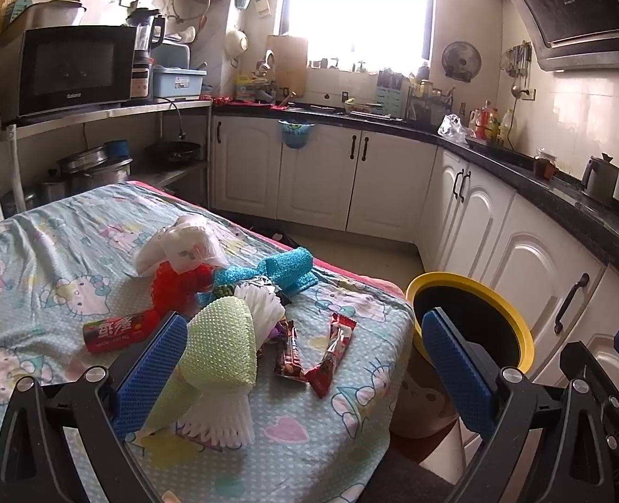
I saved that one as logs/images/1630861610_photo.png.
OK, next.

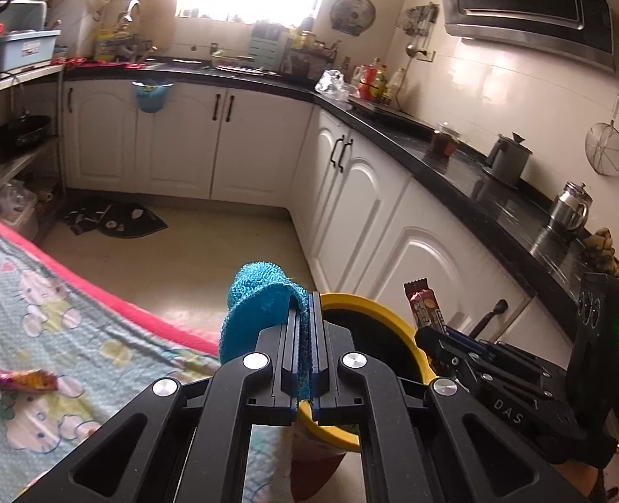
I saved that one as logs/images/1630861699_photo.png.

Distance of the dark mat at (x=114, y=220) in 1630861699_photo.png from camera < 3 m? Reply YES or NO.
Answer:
YES
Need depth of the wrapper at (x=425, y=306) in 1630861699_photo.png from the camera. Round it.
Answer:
0.2 m
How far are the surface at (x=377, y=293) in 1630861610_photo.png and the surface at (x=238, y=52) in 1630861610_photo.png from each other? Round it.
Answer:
1.9 m
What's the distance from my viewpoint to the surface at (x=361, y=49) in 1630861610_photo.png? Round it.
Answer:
1.7 m
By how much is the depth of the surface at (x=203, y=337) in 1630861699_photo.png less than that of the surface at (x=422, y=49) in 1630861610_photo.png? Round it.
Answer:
1.3 m
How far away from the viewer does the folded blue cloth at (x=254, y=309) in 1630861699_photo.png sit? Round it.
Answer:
0.1 m
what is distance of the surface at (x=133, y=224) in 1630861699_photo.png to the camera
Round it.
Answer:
1.2 m
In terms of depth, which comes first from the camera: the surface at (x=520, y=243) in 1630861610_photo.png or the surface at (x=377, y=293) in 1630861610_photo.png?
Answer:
the surface at (x=377, y=293) in 1630861610_photo.png
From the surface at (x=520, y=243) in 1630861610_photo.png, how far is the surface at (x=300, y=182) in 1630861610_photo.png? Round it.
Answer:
1.2 m
